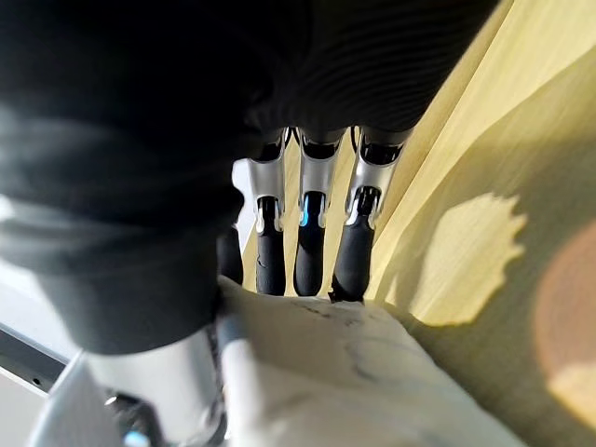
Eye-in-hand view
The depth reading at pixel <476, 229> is 8.6 centimetres.
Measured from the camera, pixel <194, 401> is 6.4 centimetres away.
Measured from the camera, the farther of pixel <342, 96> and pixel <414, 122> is pixel <414, 122>.
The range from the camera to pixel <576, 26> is 7.0 centimetres.
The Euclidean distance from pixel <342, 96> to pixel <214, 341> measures 6.4 centimetres.
